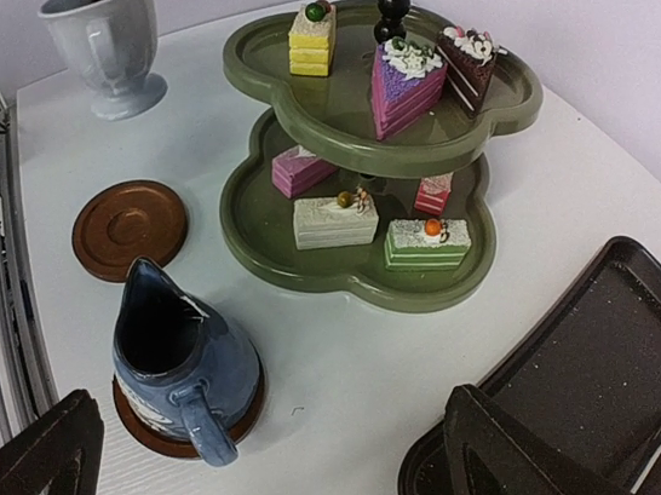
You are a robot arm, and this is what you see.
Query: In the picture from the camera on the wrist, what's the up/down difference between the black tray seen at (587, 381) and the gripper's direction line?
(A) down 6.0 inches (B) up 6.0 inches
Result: A
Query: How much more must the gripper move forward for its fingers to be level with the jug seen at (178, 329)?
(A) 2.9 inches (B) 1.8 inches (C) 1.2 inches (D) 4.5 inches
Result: D
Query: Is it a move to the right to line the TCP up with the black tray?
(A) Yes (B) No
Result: A
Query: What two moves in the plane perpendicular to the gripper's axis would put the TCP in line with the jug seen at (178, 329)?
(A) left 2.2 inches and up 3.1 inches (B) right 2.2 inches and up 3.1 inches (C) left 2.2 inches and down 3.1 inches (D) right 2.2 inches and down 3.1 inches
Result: C
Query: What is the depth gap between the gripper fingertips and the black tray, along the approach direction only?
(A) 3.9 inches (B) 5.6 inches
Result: A
